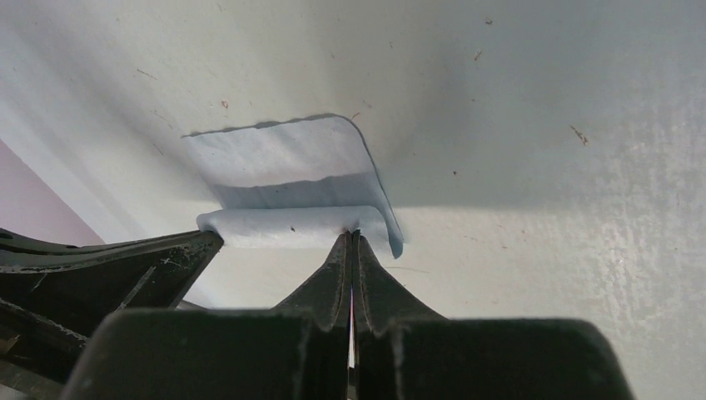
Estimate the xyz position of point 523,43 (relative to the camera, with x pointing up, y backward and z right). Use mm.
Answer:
(38, -86, 40)

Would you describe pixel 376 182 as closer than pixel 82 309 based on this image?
Yes

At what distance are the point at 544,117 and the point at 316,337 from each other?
3.38 inches

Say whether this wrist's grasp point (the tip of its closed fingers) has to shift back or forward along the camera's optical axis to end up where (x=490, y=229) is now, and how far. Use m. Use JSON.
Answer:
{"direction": "back", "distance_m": 0.021}

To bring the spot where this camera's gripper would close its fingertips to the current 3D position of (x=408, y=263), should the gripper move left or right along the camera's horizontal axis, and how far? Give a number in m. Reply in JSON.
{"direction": "right", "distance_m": 0.026}

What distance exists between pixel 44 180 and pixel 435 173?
0.674 meters

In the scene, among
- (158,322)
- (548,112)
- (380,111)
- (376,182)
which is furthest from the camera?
(376,182)

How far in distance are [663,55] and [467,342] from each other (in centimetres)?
8.1

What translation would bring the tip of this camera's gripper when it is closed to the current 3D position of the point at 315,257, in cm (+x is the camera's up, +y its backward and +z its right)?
(-1.8, -6.9, -2.3)

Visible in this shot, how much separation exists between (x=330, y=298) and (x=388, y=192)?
7.2cm

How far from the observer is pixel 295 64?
0.129 metres

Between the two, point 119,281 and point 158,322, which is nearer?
point 158,322

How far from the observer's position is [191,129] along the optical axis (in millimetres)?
201

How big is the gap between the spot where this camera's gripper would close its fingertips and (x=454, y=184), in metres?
0.049

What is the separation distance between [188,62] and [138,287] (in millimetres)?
125

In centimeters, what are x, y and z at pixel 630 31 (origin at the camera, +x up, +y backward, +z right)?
(3.5, -7.4, 5.7)

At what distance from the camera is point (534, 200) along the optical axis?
0.111 metres

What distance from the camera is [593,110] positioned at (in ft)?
0.285

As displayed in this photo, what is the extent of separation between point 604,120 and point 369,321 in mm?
74

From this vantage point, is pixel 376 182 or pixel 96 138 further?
pixel 96 138

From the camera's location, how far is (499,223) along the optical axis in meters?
0.125

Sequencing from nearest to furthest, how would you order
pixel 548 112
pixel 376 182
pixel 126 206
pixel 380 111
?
pixel 548 112, pixel 380 111, pixel 376 182, pixel 126 206

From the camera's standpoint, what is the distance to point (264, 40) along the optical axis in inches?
5.08

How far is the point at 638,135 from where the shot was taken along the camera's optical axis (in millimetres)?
85

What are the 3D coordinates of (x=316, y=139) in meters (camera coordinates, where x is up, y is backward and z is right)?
(0.025, -0.147, -0.016)

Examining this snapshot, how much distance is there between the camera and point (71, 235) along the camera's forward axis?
0.627 meters

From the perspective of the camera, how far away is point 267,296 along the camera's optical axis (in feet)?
1.053
